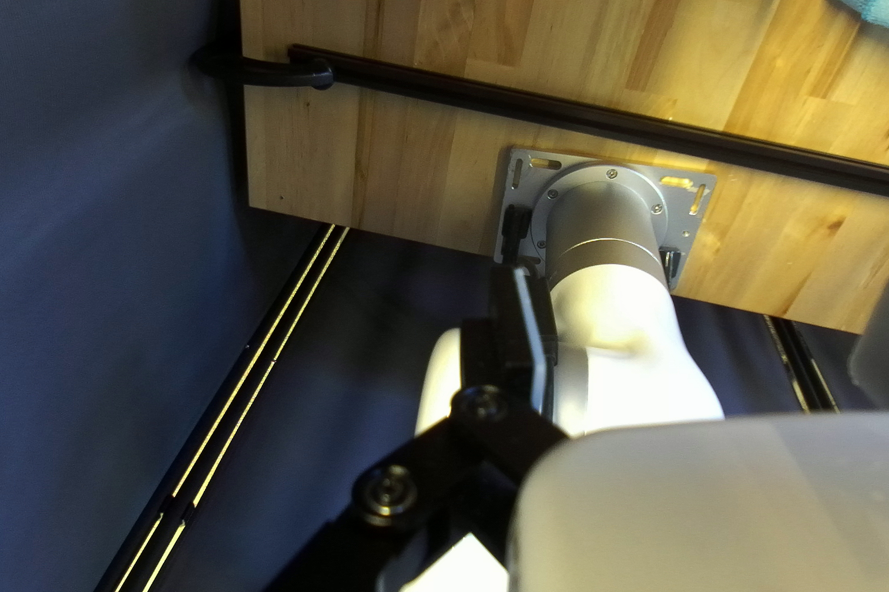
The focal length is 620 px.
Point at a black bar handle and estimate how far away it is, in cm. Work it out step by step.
Pixel: (221, 62)
Endpoints: (191, 59), (334, 78)
Apparent span = √((334 - 191)² + (78 - 59)²) = 144 px
Actual span ≈ 12.0 cm
Depth = focal length × actual span / apparent span = 620 × 12.0 / 144 = 51.7 cm
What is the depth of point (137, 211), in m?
0.489
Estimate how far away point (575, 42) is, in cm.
50.5
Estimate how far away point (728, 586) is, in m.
0.061
